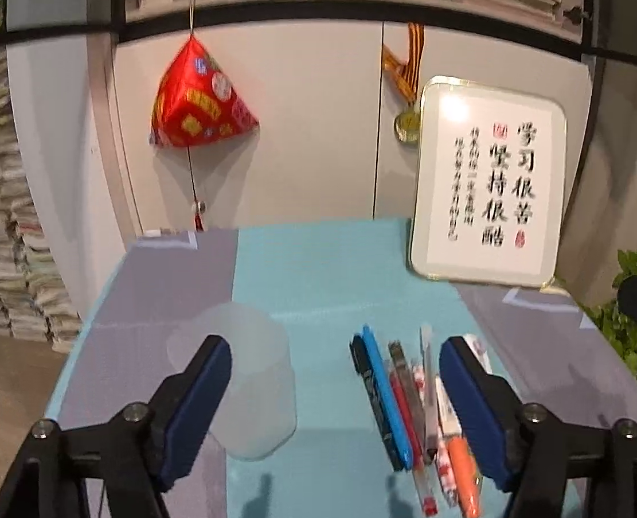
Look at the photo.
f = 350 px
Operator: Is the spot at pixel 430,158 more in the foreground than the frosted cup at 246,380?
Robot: Nope
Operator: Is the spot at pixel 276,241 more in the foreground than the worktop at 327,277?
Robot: Nope
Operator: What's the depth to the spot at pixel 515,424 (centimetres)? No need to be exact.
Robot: That's 7 cm.
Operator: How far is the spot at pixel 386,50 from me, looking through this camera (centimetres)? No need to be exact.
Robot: 55 cm.
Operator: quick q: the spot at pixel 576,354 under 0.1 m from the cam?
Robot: Nope
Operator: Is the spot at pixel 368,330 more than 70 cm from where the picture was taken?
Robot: Nope
